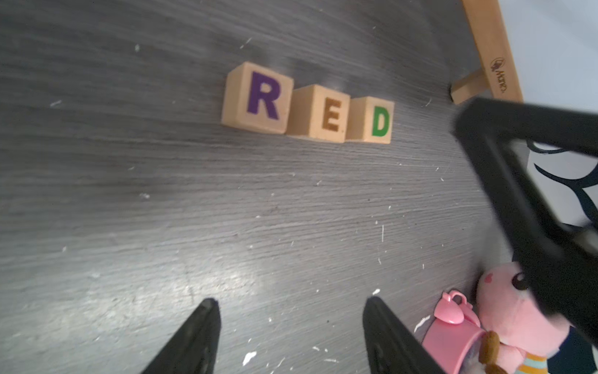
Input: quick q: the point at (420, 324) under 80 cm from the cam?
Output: yes
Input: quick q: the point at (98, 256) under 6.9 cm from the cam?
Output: no
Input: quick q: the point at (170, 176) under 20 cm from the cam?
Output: yes
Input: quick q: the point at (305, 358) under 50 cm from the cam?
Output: yes
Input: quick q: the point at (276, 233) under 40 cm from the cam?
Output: yes
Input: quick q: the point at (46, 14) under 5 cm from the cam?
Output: no
